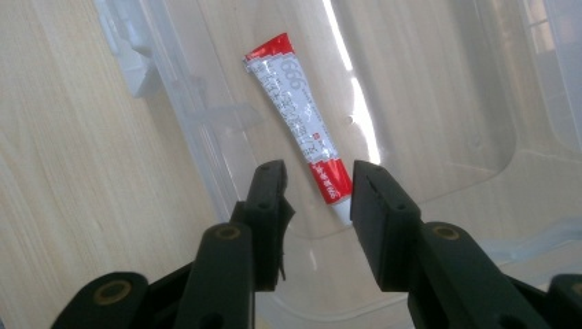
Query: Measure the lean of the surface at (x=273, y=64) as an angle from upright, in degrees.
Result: 88°
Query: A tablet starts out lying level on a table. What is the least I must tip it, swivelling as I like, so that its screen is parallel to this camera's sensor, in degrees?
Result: 6°
